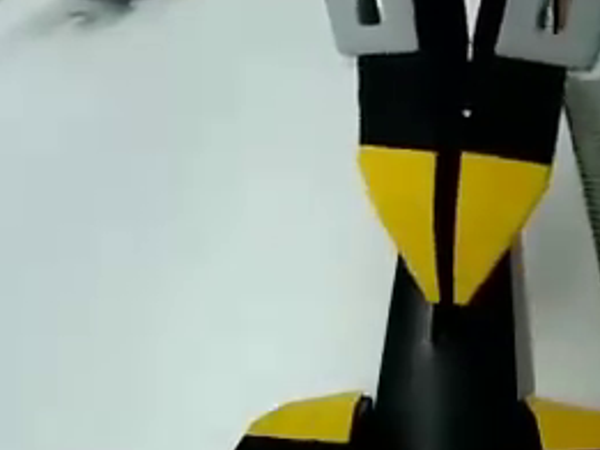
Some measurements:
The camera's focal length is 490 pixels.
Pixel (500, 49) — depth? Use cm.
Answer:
9.0 centimetres, roughly.
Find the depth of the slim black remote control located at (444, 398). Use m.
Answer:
0.109 metres or so.
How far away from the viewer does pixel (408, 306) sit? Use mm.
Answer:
The depth is 141 millimetres.
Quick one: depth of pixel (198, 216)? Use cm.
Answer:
The camera is 21.3 centimetres from pixel (198, 216).
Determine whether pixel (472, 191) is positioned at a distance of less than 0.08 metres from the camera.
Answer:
no
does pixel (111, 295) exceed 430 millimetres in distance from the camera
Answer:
no
